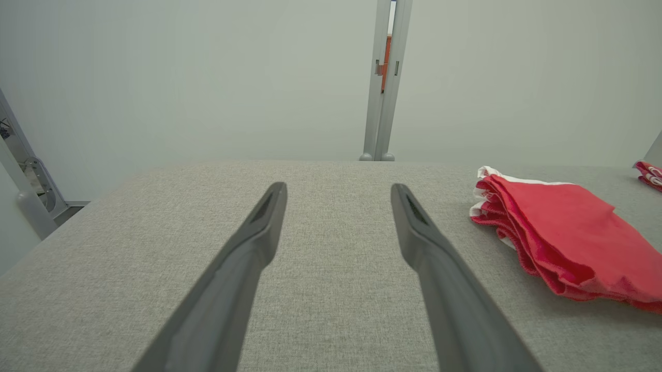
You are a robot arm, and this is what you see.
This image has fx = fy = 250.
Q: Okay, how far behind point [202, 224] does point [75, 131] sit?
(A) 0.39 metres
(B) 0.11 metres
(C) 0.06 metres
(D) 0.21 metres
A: A
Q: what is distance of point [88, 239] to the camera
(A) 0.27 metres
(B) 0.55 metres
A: A
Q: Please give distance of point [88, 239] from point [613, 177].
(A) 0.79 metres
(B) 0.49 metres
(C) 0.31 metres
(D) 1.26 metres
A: A
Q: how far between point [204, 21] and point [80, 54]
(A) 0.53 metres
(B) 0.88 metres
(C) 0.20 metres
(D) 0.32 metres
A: D
